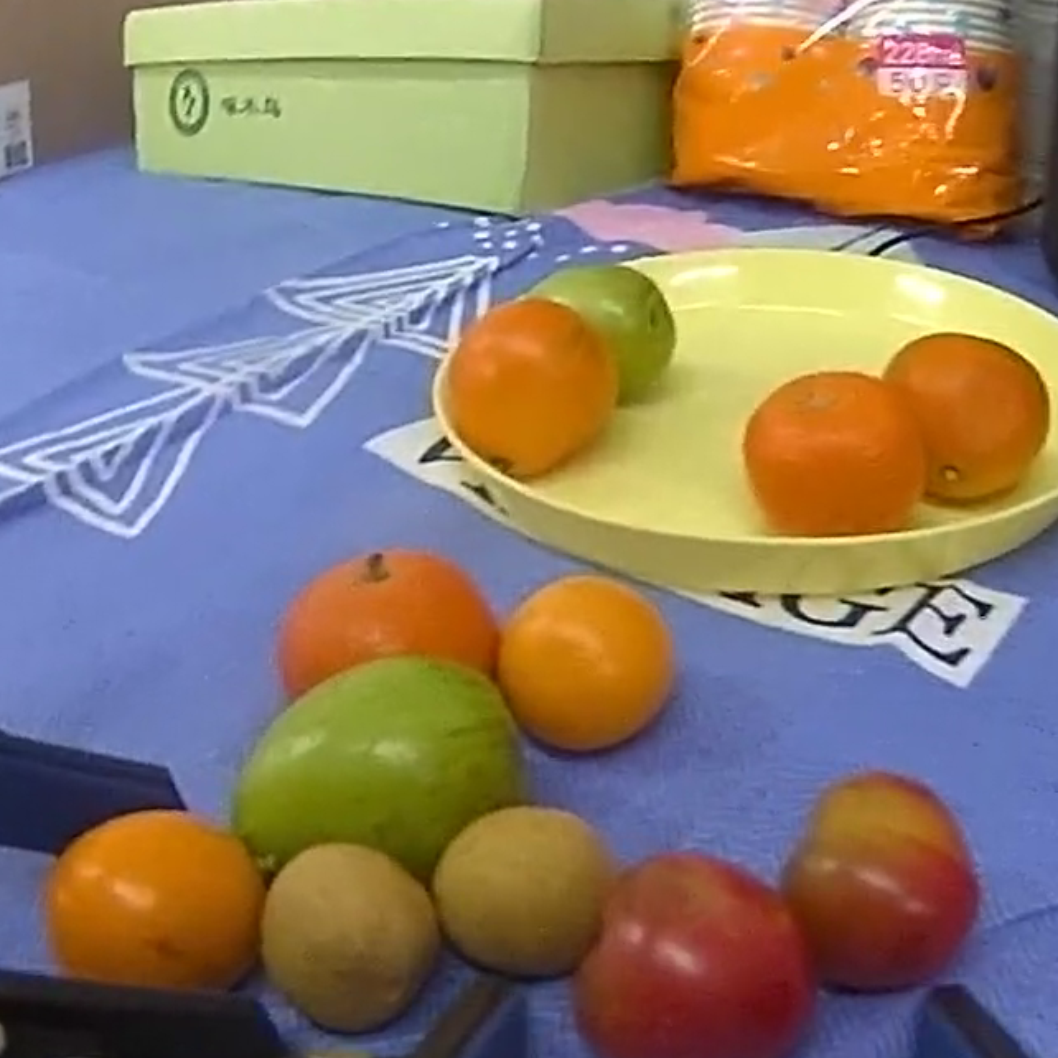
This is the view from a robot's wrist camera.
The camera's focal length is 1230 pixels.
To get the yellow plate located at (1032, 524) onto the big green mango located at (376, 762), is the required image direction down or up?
down

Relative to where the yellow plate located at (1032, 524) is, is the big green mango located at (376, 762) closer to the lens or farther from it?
closer

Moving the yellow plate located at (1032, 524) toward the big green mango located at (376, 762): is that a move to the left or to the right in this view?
left

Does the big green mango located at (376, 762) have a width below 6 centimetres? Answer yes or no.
Yes.

